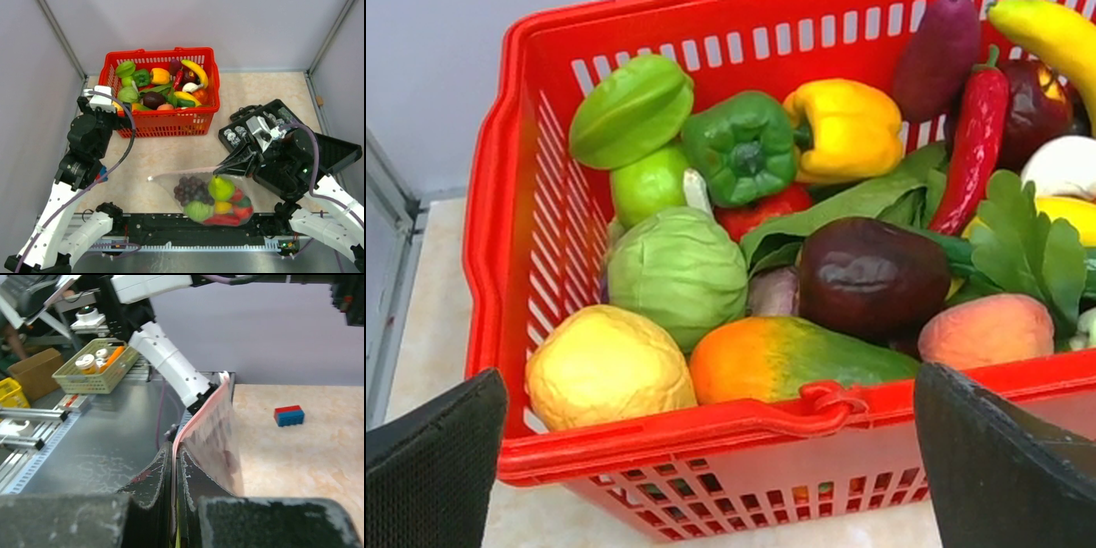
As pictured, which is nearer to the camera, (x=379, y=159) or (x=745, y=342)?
(x=745, y=342)

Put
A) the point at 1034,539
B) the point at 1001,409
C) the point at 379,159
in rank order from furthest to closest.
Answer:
the point at 379,159 > the point at 1001,409 > the point at 1034,539

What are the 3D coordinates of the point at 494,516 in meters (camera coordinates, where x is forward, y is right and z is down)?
(0.490, -0.176, 0.180)

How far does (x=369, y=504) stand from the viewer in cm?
8.5

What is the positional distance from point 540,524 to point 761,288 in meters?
0.242

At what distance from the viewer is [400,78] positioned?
61.2cm

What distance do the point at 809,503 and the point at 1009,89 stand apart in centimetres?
29.0

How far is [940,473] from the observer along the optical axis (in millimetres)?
131

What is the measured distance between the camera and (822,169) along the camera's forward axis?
1.515 feet

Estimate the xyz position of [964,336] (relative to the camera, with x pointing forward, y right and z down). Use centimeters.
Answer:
(32.9, 11.3, 3.0)

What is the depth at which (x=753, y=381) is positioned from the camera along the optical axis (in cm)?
32.3

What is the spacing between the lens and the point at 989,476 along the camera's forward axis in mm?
108

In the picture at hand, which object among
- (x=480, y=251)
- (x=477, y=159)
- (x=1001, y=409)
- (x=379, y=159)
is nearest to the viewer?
(x=1001, y=409)

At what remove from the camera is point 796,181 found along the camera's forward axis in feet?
1.593

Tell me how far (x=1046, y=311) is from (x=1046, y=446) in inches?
10.40

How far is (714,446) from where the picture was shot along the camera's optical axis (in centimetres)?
26.1

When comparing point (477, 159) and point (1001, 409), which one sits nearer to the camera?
point (1001, 409)

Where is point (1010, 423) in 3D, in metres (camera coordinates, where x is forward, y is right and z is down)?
(0.108, 0.045, 0.024)

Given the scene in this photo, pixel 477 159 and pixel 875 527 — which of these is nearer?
pixel 477 159

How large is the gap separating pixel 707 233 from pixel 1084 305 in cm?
21.3

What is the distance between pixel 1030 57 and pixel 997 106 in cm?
6.7

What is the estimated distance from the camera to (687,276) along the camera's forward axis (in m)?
0.367

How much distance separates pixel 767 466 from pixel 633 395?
84 millimetres
